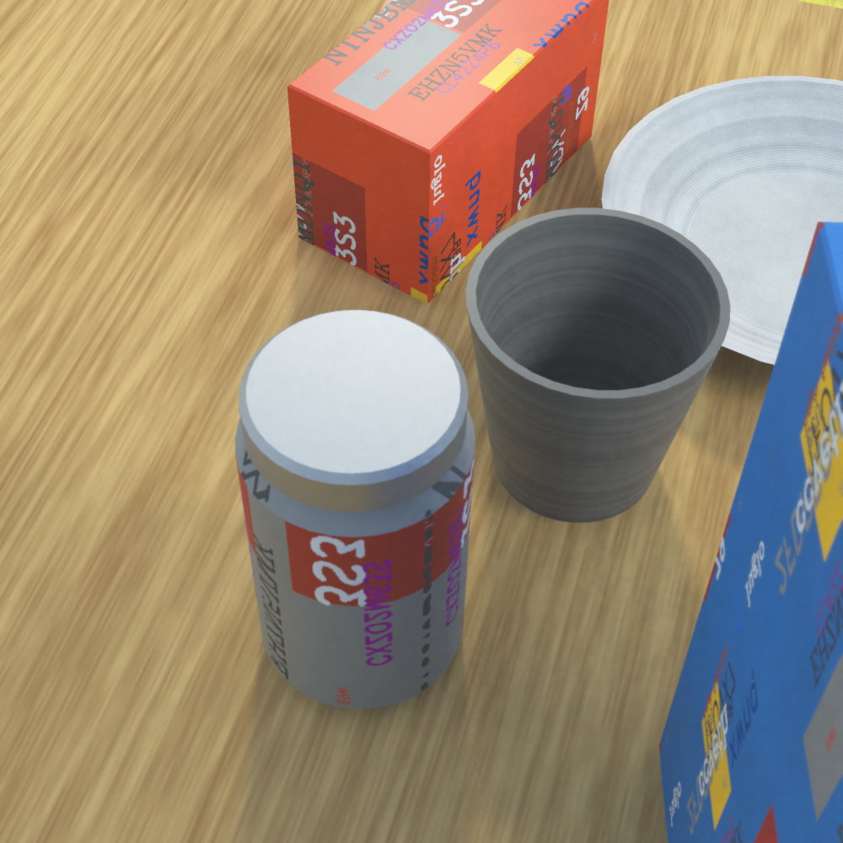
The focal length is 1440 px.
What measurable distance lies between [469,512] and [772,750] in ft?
0.402

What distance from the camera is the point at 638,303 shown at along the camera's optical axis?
469 millimetres

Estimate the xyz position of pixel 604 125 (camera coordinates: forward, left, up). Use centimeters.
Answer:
(60.1, -7.6, 12.4)

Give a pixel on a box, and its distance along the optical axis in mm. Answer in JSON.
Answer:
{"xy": [439, 129], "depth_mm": 485}

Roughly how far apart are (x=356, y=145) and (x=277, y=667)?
0.184 m

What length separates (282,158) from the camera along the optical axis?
586 millimetres

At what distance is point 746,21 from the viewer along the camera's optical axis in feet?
2.126

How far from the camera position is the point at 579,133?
582 mm

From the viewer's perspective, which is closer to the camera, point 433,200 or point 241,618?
point 241,618

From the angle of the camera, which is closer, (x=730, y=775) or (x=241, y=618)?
(x=730, y=775)

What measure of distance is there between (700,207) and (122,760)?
304 mm

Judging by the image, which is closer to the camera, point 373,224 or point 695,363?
point 695,363

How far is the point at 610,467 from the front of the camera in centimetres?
44.1

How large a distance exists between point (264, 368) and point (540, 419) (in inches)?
3.86

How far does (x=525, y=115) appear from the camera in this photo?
52.9cm

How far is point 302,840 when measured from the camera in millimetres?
403

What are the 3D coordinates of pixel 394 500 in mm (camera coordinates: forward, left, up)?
(350, 6, -19)

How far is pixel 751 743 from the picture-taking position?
305 millimetres

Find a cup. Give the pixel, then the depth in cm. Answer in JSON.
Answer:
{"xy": [595, 335], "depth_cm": 48.5}
